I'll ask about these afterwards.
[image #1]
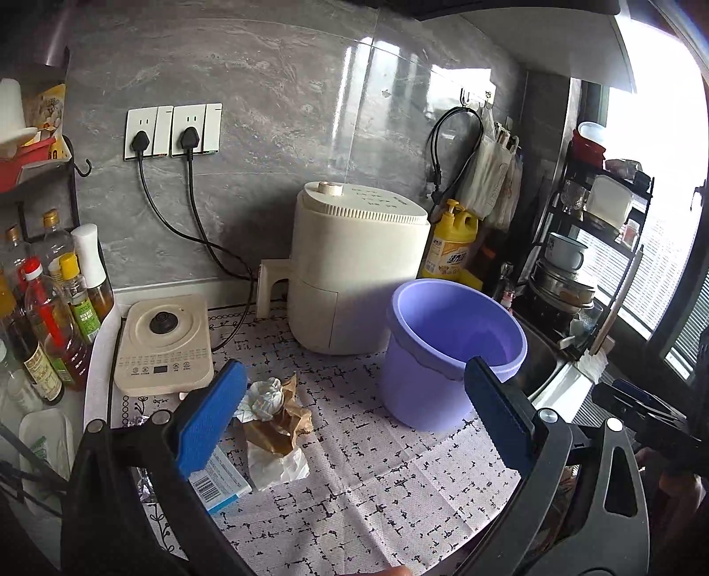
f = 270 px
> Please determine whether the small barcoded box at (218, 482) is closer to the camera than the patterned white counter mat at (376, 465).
yes
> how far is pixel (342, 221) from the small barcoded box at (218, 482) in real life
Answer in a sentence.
Between the small barcoded box at (218, 482) and pixel (342, 221), the distance is 35.2 centimetres.
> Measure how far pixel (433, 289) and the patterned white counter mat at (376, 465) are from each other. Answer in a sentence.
Going straight from pixel (433, 289) to the patterned white counter mat at (376, 465) covers 27.1 centimetres.
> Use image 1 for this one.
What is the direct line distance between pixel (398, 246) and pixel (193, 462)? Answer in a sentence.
The straight-line distance between pixel (398, 246) and pixel (193, 462) is 35.2 centimetres.
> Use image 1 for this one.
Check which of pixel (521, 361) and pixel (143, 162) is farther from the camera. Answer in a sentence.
For pixel (521, 361) versus pixel (143, 162), the deeper object is pixel (143, 162).
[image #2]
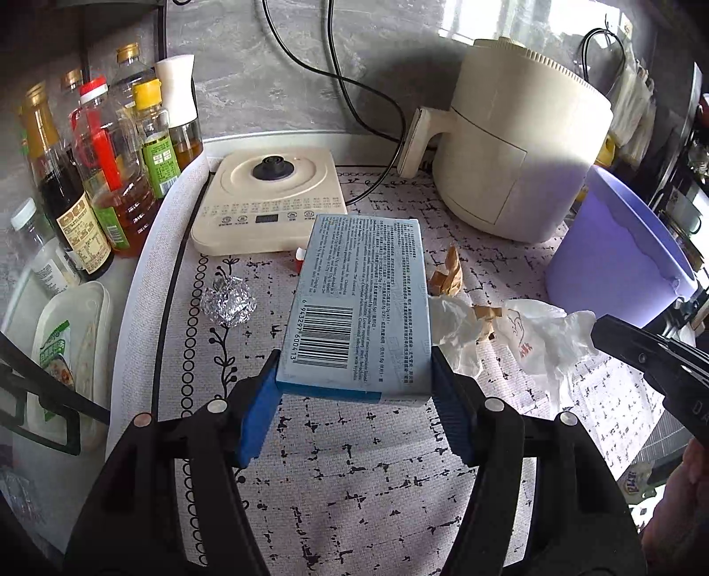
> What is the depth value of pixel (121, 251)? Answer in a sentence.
Along the camera's viewing axis, pixel (121, 251) is 23.9 centimetres out.
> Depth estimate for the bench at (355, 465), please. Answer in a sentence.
From the viewpoint of this photo, the bench at (355, 465) is 16.0 centimetres away.
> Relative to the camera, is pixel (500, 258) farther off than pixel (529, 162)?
yes
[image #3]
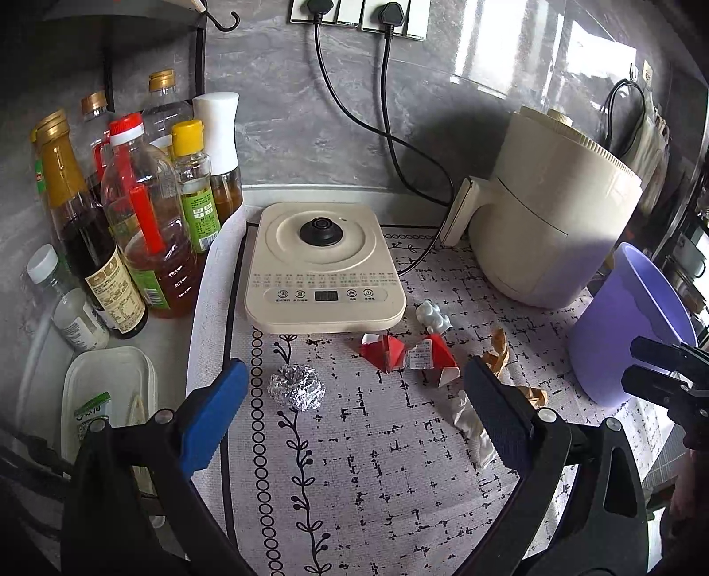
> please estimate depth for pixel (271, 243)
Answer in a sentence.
Relative to the camera, pixel (271, 243) sits at a depth of 33.0 centimetres.
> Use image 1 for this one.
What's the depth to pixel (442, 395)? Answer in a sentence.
Pixel (442, 395) sits 28.9 centimetres from the camera.
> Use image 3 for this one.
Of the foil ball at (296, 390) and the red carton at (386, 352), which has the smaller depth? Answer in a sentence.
Looking at the foil ball at (296, 390) and the red carton at (386, 352), the camera sits closer to the foil ball.
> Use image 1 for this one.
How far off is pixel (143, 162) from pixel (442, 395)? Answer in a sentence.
A string stretched from pixel (442, 395) to pixel (143, 162) would measure 57.2 centimetres.
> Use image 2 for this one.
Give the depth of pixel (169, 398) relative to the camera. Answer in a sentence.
Looking through the camera, pixel (169, 398) is about 16.8 centimetres away.
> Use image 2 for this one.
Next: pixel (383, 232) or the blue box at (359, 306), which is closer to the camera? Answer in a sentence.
Of pixel (383, 232) and the blue box at (359, 306), nearest the camera position is the blue box at (359, 306).
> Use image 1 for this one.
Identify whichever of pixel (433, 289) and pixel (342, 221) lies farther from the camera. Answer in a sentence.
Between pixel (433, 289) and pixel (342, 221), the more distant from the lens is pixel (433, 289).
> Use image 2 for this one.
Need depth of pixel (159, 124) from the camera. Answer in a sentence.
In camera coordinates, pixel (159, 124) has a depth of 22.7 centimetres.
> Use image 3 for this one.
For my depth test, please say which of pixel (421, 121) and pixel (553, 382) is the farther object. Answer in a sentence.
Of pixel (421, 121) and pixel (553, 382), the more distant from the viewpoint is pixel (421, 121).
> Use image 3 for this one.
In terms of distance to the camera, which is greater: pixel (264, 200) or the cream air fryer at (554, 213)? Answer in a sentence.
Comparing the cream air fryer at (554, 213) and pixel (264, 200), the more distant object is pixel (264, 200).
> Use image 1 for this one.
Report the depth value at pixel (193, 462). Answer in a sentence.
The photo places pixel (193, 462) at a depth of 6.1 centimetres.
